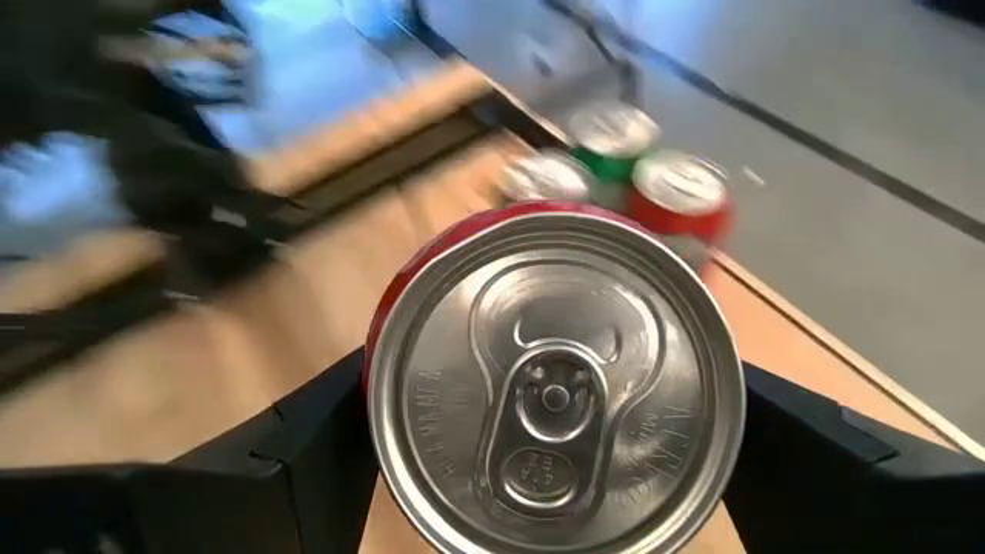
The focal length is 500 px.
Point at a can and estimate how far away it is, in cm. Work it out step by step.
Location: (556, 387)
Edges: (363, 375), (742, 379)
Span in pixels = sqrt((742 - 363)**2 + (379 - 375)**2) = 379 px
True span ~ 6.0 cm
Depth = focal length * true span / span in pixels = 500 * 6.0 / 379 = 7.9 cm
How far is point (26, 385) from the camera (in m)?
0.485
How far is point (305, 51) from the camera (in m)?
2.507
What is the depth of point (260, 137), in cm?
210.4
